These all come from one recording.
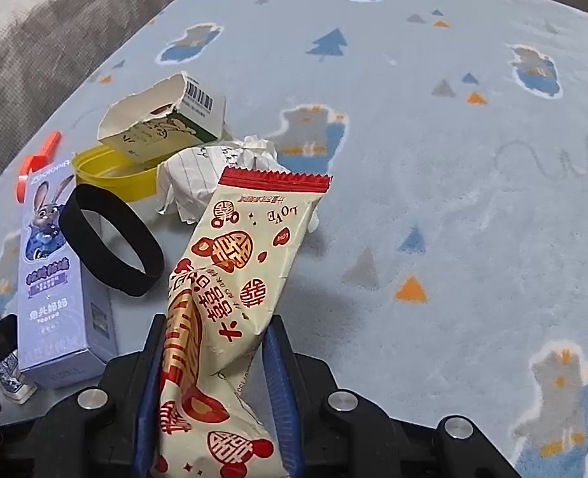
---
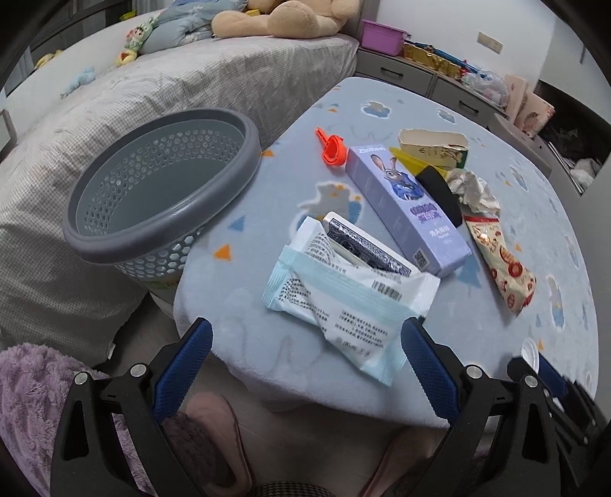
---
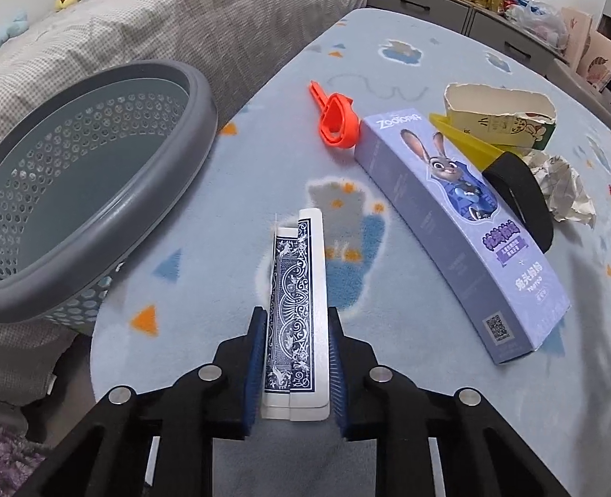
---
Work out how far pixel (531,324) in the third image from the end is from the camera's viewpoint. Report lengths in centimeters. around 17.1 cm
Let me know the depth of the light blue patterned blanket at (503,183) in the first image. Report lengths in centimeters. around 22.0 cm
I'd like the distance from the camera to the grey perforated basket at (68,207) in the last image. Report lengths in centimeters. around 27.3 cm
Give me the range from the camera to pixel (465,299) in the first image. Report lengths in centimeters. around 18.3 cm
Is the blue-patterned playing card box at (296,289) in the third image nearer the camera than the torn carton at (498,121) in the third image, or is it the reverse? the blue-patterned playing card box
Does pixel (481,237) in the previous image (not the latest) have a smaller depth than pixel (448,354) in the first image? no
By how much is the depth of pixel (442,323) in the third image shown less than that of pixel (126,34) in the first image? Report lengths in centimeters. 53.1 cm
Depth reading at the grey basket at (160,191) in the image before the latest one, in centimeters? around 34.5 cm
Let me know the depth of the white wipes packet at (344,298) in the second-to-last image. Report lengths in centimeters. around 13.2 cm
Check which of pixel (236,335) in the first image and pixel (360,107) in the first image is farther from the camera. pixel (360,107) in the first image
